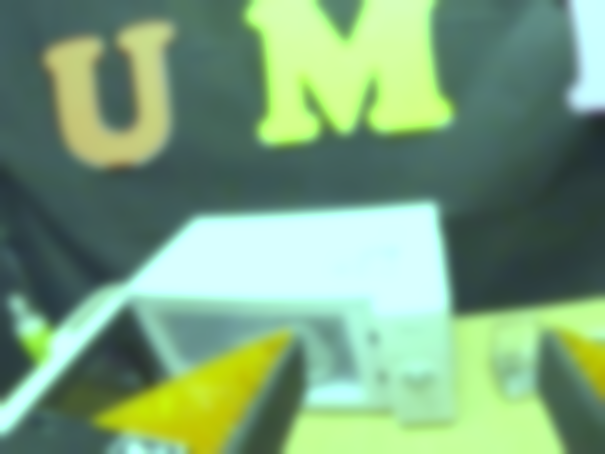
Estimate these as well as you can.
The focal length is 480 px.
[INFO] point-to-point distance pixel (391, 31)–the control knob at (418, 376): 63.6 centimeters
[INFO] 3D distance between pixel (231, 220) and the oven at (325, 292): 32.9 centimeters
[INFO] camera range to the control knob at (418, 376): 52.1 centimeters
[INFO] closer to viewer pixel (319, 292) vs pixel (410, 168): Pixel (319, 292)
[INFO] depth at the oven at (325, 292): 53.6 centimeters
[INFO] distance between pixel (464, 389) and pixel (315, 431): 22.7 centimeters
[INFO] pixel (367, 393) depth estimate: 58.6 centimeters
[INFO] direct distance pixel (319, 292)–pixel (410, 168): 40.4 centimeters
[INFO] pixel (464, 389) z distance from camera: 62.7 centimeters
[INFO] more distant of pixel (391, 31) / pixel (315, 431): Pixel (391, 31)
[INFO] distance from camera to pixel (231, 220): 81.3 centimeters
